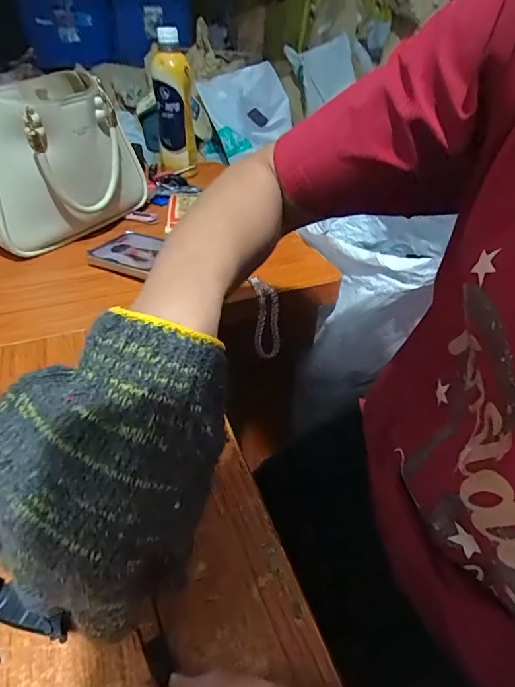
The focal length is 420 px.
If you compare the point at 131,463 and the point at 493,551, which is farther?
the point at 493,551

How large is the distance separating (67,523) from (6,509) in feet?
0.075

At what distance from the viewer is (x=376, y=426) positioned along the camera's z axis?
357 millimetres

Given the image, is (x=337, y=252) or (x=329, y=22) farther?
(x=329, y=22)

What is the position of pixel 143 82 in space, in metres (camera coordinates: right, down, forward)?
(-0.477, -1.092, 1.774)

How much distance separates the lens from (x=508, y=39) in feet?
0.598

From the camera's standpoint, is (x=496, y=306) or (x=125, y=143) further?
(x=125, y=143)

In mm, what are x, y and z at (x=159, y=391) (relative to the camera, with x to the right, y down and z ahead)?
(-37, 18, 160)

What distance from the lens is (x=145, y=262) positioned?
485 mm

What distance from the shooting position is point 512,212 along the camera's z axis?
0.198 m

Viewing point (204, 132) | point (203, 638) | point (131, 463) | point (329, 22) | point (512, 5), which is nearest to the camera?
point (131, 463)

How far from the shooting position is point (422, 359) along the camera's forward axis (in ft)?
1.084

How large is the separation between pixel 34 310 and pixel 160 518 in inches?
14.04

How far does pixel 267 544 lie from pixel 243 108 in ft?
5.579

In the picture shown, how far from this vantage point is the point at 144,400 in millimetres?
157

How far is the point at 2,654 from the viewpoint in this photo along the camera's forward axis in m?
0.209

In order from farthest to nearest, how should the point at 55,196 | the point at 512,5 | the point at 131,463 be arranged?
the point at 55,196
the point at 512,5
the point at 131,463

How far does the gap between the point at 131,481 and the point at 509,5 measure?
24.6 cm

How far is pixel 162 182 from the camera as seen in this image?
659 mm

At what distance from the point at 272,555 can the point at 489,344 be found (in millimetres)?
169

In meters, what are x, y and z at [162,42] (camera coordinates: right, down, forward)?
(-0.141, -0.445, 0.627)

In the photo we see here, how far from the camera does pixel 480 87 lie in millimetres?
199

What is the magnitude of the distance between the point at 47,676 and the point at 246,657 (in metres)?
0.095
